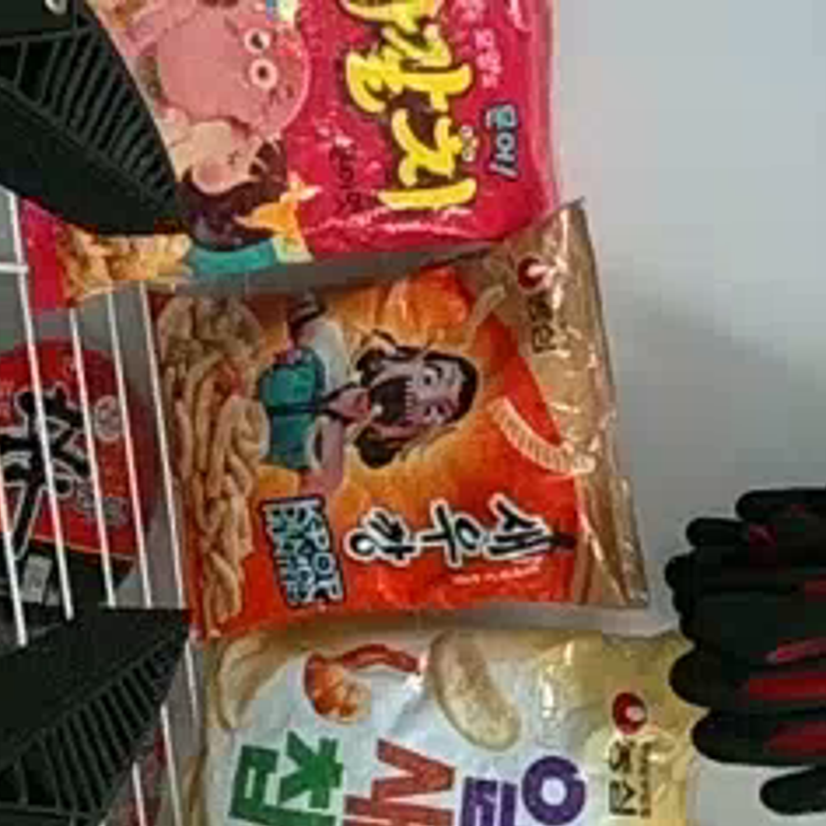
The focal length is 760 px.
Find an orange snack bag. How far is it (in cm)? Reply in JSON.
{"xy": [390, 411], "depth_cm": 32.5}
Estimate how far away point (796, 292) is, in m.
0.351
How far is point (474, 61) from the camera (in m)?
0.316
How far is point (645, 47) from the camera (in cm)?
35.1
